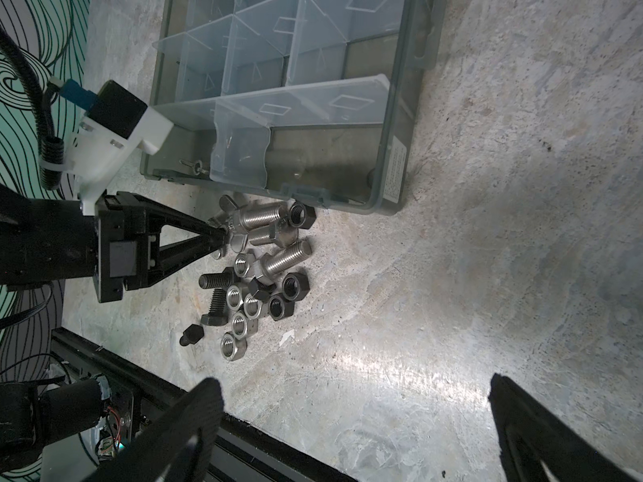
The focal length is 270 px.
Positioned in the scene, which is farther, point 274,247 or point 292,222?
point 274,247

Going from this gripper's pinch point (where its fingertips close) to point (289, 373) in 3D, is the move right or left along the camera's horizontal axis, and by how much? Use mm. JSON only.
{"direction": "left", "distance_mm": 36}

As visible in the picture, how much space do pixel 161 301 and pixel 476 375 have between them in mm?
377

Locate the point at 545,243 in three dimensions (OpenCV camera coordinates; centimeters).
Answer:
(12.3, 0.1, 13.6)

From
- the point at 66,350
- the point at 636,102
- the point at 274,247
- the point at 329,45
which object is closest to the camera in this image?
the point at 636,102

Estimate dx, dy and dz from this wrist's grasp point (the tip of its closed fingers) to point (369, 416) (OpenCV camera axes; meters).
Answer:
(0.025, 0.069, 0.101)

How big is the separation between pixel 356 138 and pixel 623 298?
0.18 meters

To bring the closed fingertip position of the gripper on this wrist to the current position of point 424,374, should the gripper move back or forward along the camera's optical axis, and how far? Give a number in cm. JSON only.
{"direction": "forward", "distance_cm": 7.8}

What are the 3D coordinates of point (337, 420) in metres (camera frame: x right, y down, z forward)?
(0.013, 0.129, 0.211)

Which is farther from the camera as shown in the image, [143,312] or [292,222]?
[143,312]

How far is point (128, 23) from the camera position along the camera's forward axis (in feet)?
1.68

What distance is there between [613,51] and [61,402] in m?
0.63

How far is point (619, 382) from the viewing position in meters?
0.12

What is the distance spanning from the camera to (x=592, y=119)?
4.95 inches

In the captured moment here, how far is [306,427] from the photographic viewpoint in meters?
0.23

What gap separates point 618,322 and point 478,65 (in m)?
0.15

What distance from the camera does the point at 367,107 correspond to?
0.18 meters

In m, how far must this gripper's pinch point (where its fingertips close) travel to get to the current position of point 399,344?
0.10

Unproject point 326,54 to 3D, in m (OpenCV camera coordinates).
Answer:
(0.005, -0.132, 0.205)

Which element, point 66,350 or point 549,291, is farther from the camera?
point 66,350

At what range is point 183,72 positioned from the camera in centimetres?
27.0

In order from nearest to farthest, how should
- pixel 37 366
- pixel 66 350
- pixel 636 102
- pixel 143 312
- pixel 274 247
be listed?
1. pixel 636 102
2. pixel 274 247
3. pixel 143 312
4. pixel 66 350
5. pixel 37 366

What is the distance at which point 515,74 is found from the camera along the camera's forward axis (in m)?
0.15

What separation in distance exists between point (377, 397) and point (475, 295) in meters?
0.10

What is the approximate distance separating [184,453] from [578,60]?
237 millimetres

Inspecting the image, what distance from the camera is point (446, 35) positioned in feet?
0.57

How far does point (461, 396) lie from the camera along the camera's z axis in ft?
0.52
